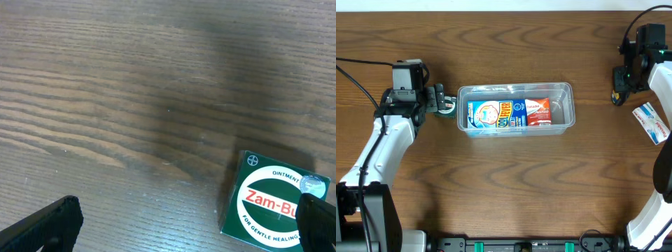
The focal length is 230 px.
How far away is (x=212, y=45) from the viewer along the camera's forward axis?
21.7 centimetres

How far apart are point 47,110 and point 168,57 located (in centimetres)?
13.1

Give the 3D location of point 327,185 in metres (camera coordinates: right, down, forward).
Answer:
(0.113, 0.042, 0.152)

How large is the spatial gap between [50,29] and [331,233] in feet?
0.957

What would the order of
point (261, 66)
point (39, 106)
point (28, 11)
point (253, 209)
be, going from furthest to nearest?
point (28, 11) > point (39, 106) > point (261, 66) > point (253, 209)

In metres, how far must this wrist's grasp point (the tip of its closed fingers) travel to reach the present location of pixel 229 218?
0.082

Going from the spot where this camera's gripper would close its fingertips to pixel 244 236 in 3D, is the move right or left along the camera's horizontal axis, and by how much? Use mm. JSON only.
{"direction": "right", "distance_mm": 49}

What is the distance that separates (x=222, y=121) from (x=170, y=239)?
0.356ft

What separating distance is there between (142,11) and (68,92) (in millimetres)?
112

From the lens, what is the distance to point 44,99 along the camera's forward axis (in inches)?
9.25

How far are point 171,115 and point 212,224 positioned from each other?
10.0 cm

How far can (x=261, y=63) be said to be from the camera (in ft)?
0.673

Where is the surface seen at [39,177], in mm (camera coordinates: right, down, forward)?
(-119, 48, 219)

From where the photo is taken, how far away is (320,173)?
17.8cm

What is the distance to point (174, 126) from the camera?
0.206 metres

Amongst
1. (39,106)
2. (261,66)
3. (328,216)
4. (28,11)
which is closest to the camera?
(328,216)

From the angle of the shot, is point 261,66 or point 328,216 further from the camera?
point 261,66

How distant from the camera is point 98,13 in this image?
246 mm

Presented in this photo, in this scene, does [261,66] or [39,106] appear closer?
[261,66]

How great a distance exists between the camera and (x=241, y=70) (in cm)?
20.7

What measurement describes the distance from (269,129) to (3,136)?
0.255 metres

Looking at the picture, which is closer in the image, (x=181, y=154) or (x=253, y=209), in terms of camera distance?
(x=253, y=209)

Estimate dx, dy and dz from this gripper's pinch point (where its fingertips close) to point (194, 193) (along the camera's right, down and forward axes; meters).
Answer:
(0.018, 0.023, 0.097)

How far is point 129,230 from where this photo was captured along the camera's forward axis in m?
0.195

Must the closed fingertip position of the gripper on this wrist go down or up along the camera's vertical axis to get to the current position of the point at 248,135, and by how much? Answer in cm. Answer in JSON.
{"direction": "up", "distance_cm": 2.6}

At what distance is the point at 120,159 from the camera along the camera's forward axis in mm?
209

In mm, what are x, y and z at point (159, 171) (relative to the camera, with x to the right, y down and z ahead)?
(-7, 40, 200)
